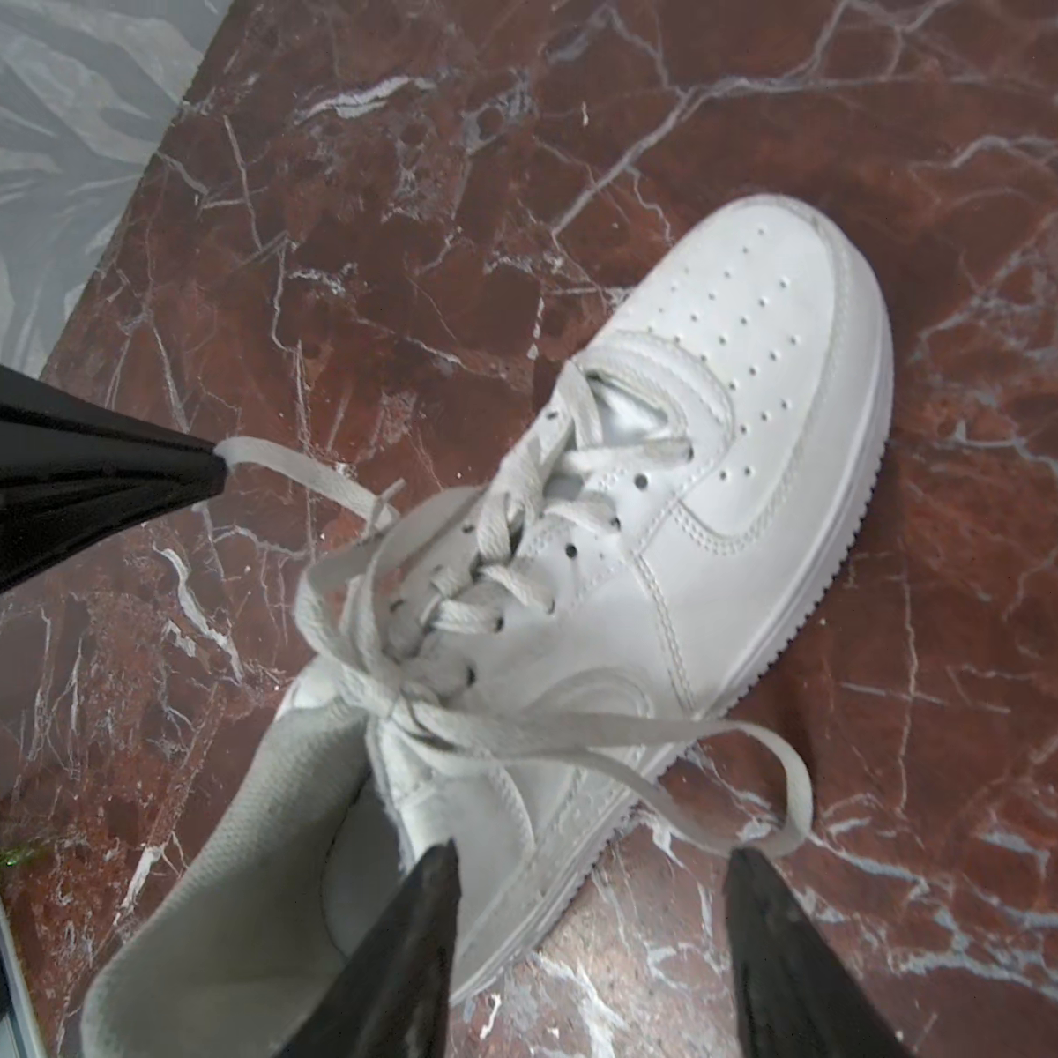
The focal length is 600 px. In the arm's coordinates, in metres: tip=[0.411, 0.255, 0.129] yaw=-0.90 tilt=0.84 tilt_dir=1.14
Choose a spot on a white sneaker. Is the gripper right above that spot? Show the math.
White sneaker: at (608, 585)
Spot straight below the gripper: (738, 782)
Offset right in the picture ≈ -0.016 m
Offset up in the picture ≈ 0.052 m
Picture right, in the arm's axes = (cos(yaw), sin(yaw)) = (cos(-0.90), sin(-0.90)) = (0.622, -0.783)
Picture up, in the arm's axes = (-sin(yaw), cos(yaw)) = (0.783, 0.622)
Move = offset right · picture right + offset up · picture up = -0.016 · (0.622, -0.783) + 0.052 · (0.783, 0.622) = (0.031, 0.045) m
Goal = tip + move = (0.411, 0.255) + (0.031, 0.045) = (0.442, 0.300) m
Distance to move = √(0.031² + 0.045²) = 0.055 m
Lined up (within 0.02 m)? 0.055 ≥ 0.02, so no
